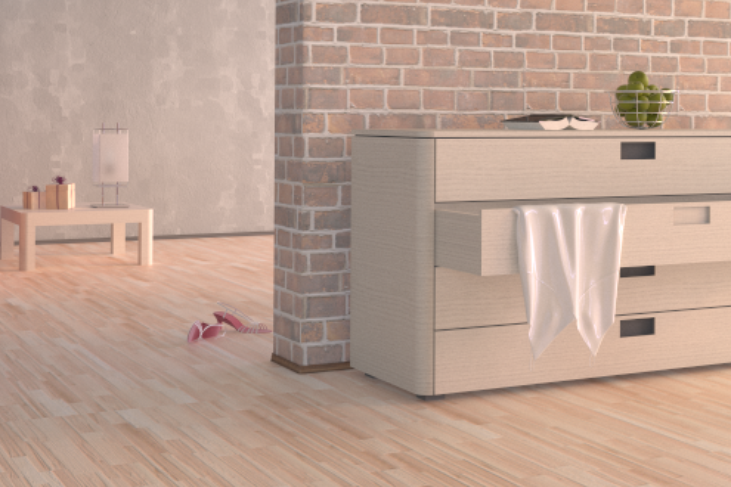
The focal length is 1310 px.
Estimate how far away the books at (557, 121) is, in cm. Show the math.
Edge pixels: (504, 122), (598, 122)
Actual span: about 23.9 cm
Apparent span = 598 - 504 = 94 px
Distance = focal length * actual span / apparent span = 1310 * 23.9 / 94 = 333.1 cm
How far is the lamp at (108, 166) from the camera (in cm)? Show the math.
Edge pixels: (111, 127), (110, 205)
Actual span: about 34.5 cm
Apparent span = sqrt((111 - 110)^2 + (205 - 127)^2) = 78 px
Distance = focal length * actual span / apparent span = 1310 * 34.5 / 78 = 579.4 cm
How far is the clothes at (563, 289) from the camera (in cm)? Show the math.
Edge pixels: (591, 203), (592, 357)
Actual span: about 34.1 cm
Apparent span = sqrt((592 - 591)^2 + (357 - 203)^2) = 154 px
Distance = focal length * actual span / apparent span = 1310 * 34.1 / 154 = 290.1 cm
